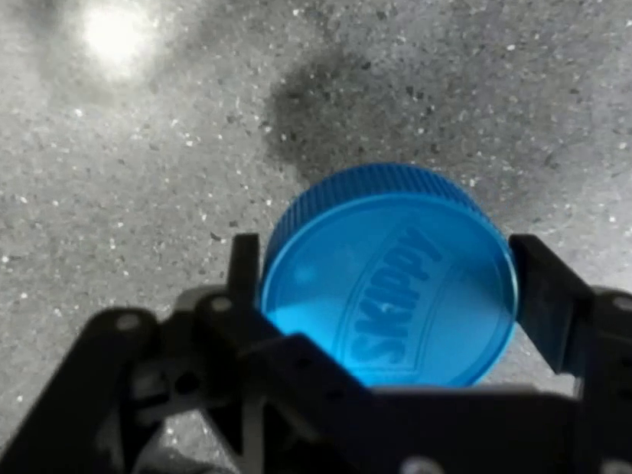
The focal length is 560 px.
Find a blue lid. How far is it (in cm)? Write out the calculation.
Position in the image: (389, 291)
Edge pixels: (289, 208), (506, 345)
Apparent span = sqrt((506 - 289)^2 + (345 - 208)^2) = 257 px
True span ≈ 7.0 cm
Distance = focal length * true span / apparent span = 560 * 7.0 / 257 = 15.3 cm
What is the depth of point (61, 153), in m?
0.213
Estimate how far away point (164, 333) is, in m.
0.117
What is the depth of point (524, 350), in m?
0.252
